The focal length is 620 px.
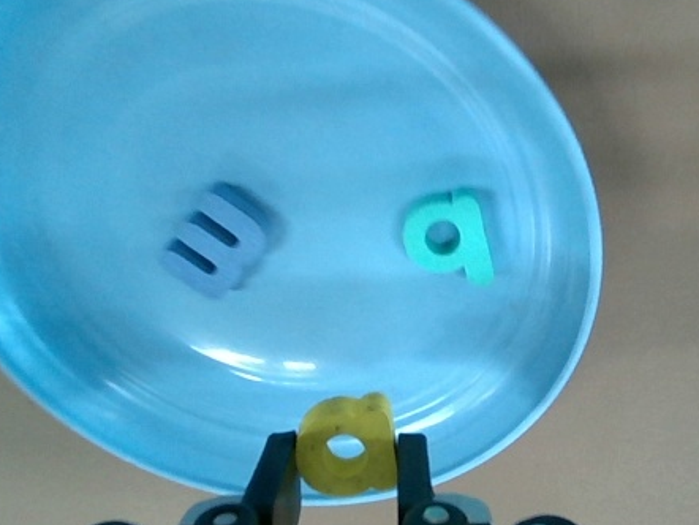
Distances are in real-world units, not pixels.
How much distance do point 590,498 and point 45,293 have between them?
0.728ft

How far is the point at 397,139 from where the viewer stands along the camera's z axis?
171 millimetres

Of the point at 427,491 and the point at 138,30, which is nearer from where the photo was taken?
the point at 427,491

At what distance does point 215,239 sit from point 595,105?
0.118 m

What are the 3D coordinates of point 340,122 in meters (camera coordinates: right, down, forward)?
(-0.002, -0.039, 0.170)

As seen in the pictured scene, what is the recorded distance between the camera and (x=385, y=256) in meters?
0.193

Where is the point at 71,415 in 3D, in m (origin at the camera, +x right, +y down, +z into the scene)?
(-0.098, 0.054, 0.224)

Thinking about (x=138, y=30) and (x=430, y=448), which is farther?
(x=430, y=448)

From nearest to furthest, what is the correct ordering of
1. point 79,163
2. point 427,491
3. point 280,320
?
point 427,491 → point 79,163 → point 280,320

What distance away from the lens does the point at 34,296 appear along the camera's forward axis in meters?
0.210

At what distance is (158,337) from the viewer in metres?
0.222

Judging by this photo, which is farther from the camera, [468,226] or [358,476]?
[468,226]

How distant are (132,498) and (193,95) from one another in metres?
0.202

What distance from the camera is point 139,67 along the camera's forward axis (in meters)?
0.169

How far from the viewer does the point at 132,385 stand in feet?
0.754

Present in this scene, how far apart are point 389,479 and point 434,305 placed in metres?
0.065

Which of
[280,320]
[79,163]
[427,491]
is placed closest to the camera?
[427,491]

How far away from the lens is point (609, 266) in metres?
0.189

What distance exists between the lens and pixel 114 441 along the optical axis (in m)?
0.230

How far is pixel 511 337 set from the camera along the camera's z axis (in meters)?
0.194

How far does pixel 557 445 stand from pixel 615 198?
0.107m

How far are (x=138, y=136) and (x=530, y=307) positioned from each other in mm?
128

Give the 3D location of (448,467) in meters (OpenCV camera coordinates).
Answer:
(0.034, 0.070, 0.212)
